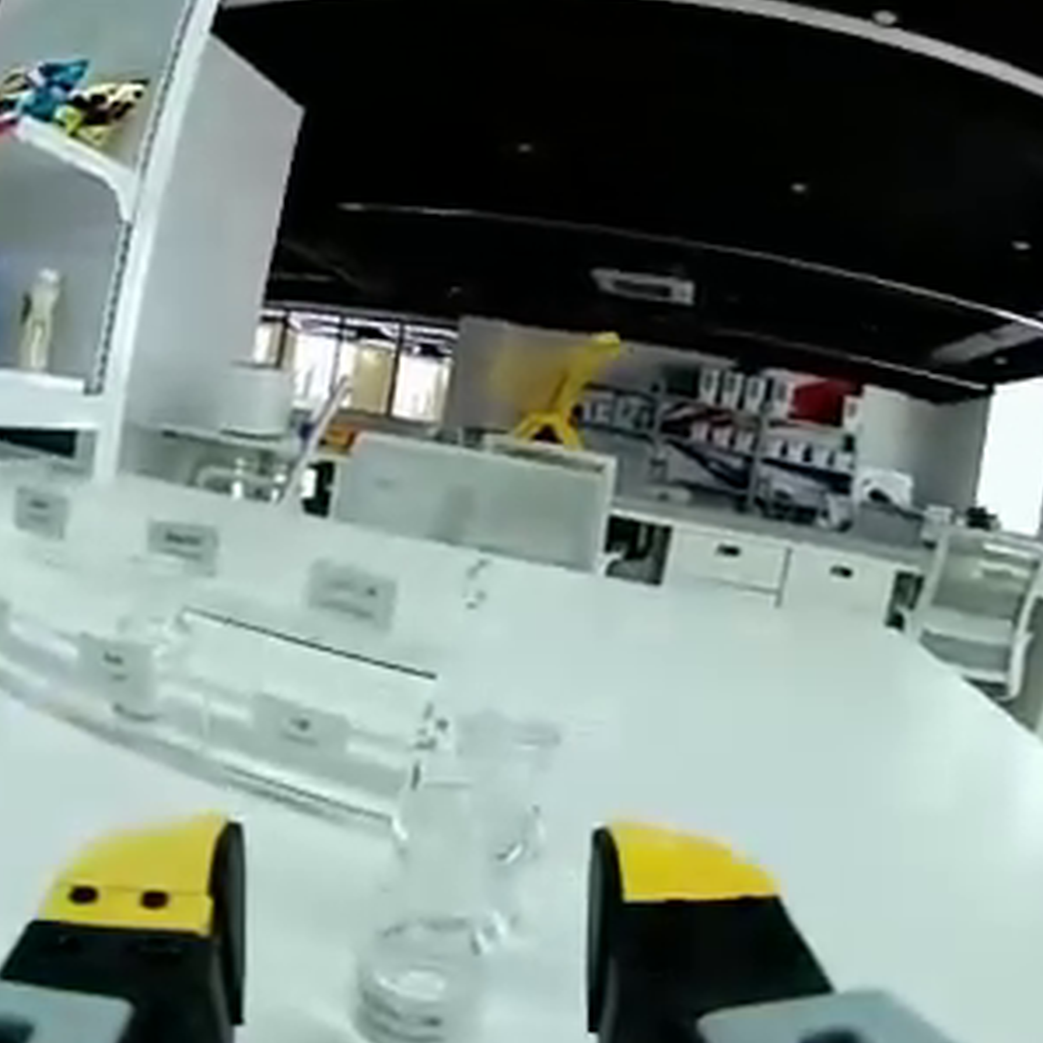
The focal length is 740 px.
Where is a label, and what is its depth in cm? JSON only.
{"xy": [344, 593], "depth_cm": 38.7}
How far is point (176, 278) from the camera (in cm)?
311.0
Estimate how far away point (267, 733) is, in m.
0.346
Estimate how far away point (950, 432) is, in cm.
513.0
